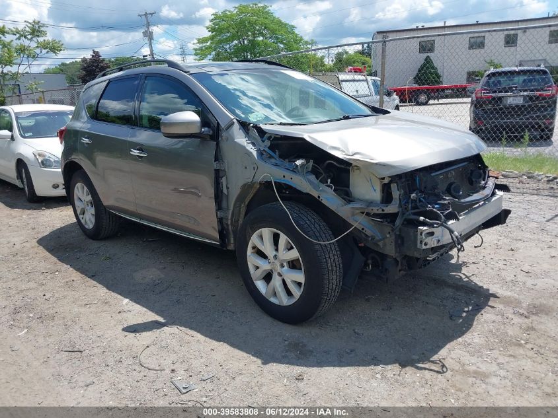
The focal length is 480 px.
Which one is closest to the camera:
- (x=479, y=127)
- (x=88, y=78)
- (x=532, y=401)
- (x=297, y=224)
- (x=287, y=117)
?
(x=532, y=401)

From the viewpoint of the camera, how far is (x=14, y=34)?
17899 mm

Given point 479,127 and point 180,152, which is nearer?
point 180,152

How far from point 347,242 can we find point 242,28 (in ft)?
122

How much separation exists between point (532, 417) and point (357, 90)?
1227 centimetres

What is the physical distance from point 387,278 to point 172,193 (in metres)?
2.03

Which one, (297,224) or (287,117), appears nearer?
(297,224)

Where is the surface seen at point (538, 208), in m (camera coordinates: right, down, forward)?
(3.18, -0.01, 5.84)

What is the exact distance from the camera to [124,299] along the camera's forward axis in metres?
4.15

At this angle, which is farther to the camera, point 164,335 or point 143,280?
point 143,280

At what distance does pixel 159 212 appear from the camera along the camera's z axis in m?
4.49

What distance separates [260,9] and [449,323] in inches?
1500

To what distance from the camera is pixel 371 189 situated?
10.3ft

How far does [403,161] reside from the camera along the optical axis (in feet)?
10.1

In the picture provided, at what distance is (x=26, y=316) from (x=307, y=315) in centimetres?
239

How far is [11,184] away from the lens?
9.72 metres

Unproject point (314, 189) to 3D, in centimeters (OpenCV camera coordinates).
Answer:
(24, -13, 317)

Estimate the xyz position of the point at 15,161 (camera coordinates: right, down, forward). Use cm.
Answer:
(-453, -82, 819)

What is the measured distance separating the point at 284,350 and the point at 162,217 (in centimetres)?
193

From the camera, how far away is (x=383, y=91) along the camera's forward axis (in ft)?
25.8

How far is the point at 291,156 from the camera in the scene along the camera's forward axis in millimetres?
3565

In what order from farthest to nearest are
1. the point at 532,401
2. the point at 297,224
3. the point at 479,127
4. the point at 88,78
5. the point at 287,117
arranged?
1. the point at 88,78
2. the point at 479,127
3. the point at 287,117
4. the point at 297,224
5. the point at 532,401

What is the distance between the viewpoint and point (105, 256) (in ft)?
17.2
